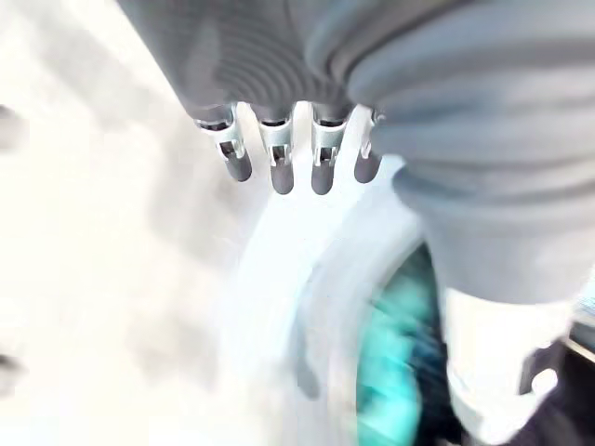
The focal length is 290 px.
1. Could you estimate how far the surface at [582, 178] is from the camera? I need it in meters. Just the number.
0.050
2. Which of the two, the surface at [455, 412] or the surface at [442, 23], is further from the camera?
surface at [455, 412]
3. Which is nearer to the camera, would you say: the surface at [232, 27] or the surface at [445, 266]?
surface at [232, 27]
